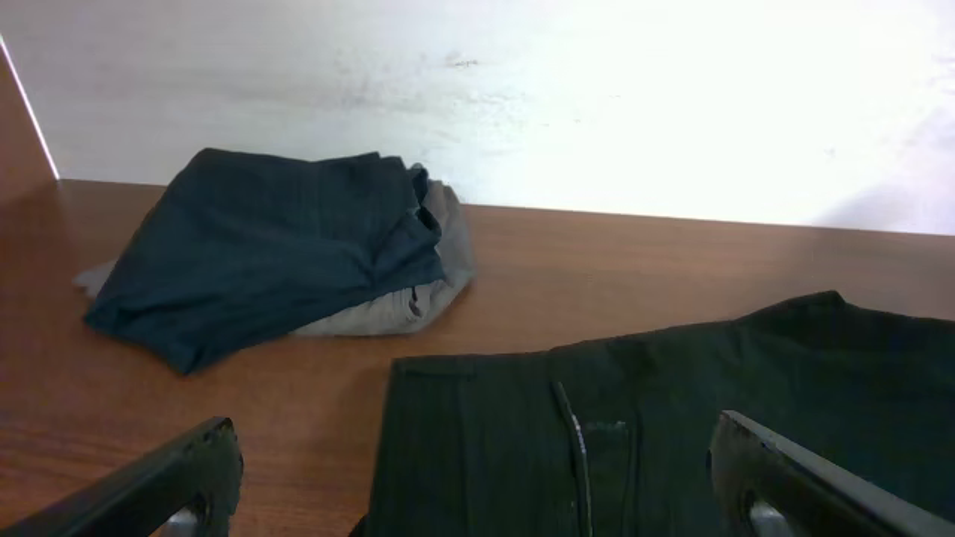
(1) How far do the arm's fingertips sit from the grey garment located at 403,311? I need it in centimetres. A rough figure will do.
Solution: 28 cm
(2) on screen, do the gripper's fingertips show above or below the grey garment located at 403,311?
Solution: Below
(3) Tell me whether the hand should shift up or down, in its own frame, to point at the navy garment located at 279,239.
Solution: Down
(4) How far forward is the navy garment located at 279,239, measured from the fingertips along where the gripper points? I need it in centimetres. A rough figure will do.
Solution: 30 cm
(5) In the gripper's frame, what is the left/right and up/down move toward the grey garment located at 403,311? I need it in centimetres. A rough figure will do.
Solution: Left 6 cm; down 12 cm
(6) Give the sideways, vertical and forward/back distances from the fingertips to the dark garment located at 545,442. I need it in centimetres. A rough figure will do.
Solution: Right 4 cm; down 16 cm; forward 15 cm
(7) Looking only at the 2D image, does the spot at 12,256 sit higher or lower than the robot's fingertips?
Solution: Higher
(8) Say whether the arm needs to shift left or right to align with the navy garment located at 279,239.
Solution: Left
